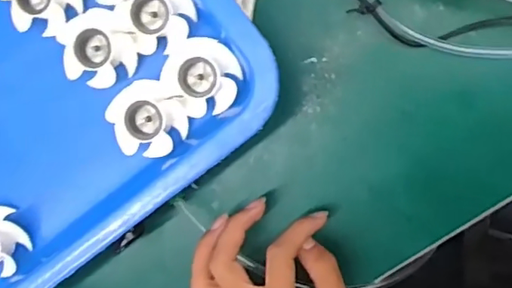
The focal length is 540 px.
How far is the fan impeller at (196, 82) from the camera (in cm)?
31.5
